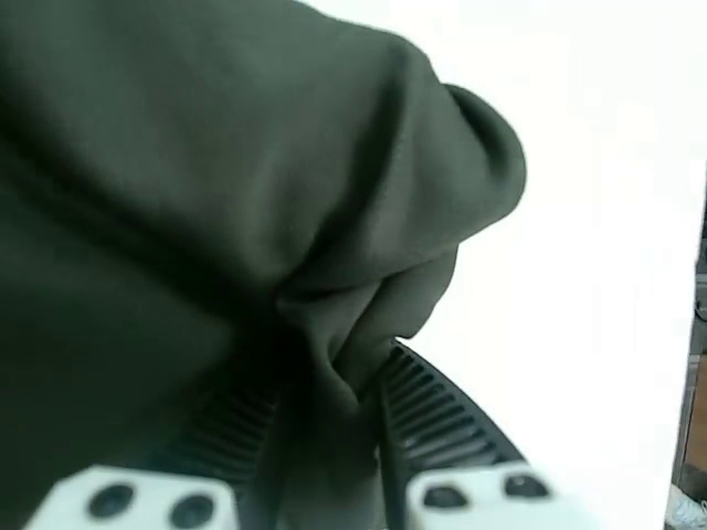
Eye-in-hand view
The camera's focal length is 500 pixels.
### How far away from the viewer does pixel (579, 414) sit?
approximately 27.4 centimetres

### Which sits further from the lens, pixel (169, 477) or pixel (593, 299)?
pixel (593, 299)

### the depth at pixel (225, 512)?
approximately 7.1 centimetres

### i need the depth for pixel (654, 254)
approximately 28.4 centimetres

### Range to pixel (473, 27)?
approximately 22.7 centimetres

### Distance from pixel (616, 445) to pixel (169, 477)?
approximately 28.2 centimetres

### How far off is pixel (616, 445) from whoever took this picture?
approximately 28.6 centimetres

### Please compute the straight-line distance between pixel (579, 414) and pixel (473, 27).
approximately 20.7 centimetres

